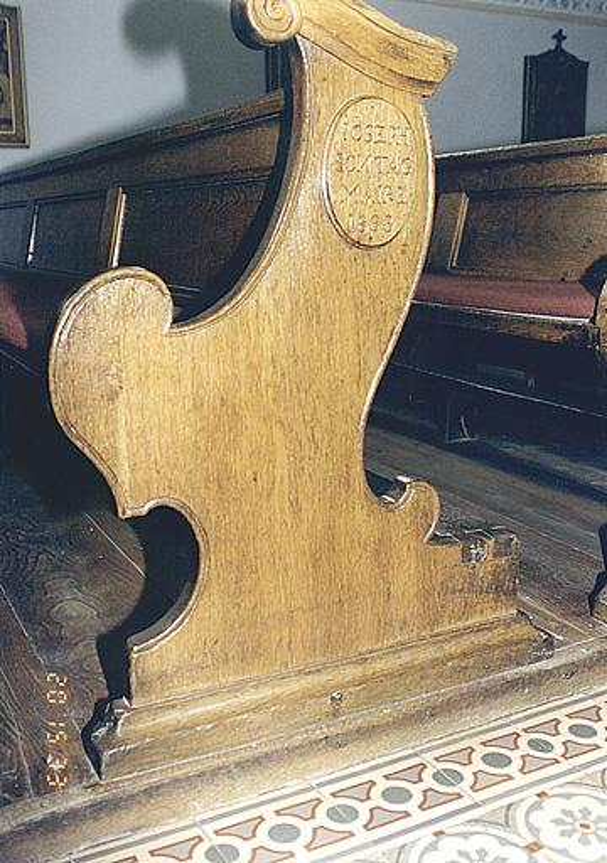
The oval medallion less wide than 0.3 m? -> Yep
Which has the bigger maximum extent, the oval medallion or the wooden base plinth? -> The wooden base plinth
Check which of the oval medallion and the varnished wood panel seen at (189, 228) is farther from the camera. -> The varnished wood panel
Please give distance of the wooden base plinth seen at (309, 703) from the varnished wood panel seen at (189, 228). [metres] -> 1.28 m
